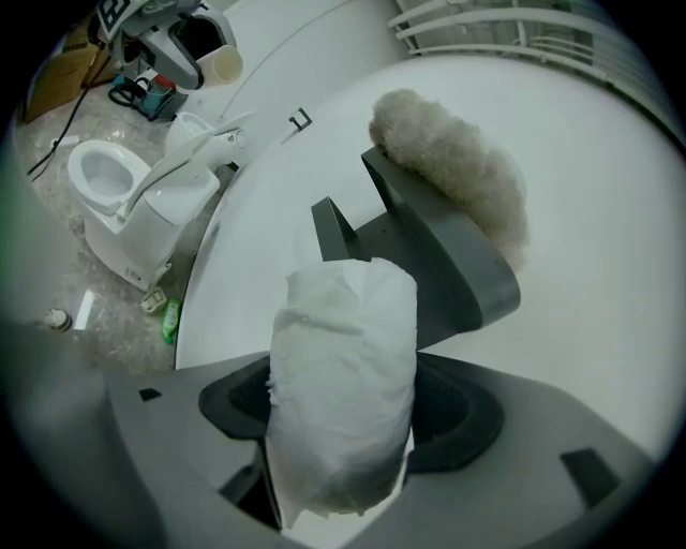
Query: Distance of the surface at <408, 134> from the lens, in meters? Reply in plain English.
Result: The distance between the lens and the surface at <408, 134> is 0.081 m.
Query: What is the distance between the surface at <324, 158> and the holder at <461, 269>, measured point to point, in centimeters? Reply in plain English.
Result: The distance of the surface at <324, 158> from the holder at <461, 269> is about 46.1 cm.
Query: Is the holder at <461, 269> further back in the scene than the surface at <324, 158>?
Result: No
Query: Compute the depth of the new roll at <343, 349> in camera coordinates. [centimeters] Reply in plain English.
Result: The range from the camera to the new roll at <343, 349> is 7.2 cm.
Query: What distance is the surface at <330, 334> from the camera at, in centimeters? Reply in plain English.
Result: The surface at <330, 334> is at a depth of 7.4 cm.
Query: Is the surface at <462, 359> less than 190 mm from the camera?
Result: Yes
